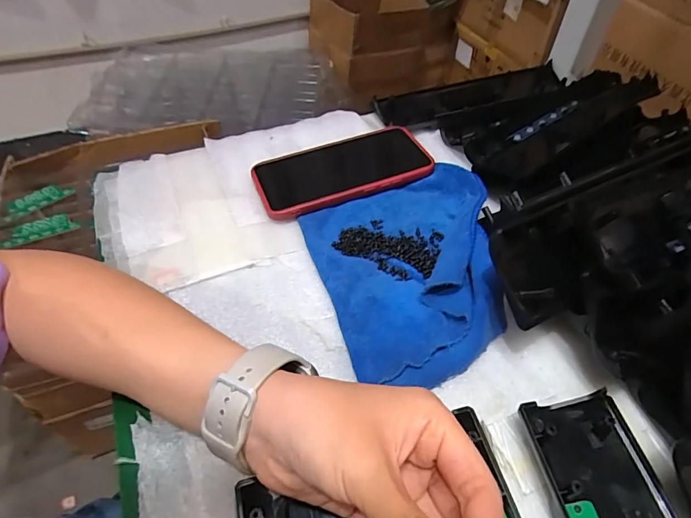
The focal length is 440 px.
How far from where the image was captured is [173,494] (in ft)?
0.849

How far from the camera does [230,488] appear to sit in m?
0.253

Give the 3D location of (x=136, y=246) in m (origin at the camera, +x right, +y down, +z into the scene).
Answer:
(-0.175, -0.010, 0.376)

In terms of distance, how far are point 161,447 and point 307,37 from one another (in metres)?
1.551

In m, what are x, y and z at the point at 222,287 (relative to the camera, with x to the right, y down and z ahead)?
(-0.096, 0.022, 0.350)

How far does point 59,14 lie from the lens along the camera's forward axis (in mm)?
1293

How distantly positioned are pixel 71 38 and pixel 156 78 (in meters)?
0.255

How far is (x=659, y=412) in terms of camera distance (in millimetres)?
273

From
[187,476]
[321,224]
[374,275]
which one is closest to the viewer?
[187,476]

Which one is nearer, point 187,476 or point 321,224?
point 187,476

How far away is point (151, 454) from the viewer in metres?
0.269

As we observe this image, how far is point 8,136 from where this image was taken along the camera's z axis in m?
1.441

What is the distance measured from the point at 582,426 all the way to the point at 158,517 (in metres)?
0.256

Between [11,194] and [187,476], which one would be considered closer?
[187,476]

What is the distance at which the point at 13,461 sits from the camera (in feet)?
3.274

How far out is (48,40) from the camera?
1325mm

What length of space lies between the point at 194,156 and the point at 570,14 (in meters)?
0.451

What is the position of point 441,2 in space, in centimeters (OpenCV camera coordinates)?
(32.6, -87.3, 148.9)

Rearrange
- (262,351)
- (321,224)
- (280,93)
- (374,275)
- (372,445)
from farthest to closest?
(280,93), (321,224), (374,275), (262,351), (372,445)

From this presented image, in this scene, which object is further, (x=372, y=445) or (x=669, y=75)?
(x=669, y=75)

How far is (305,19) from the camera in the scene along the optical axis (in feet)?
5.021

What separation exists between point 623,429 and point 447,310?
0.131m

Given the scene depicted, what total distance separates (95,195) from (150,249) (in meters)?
0.093
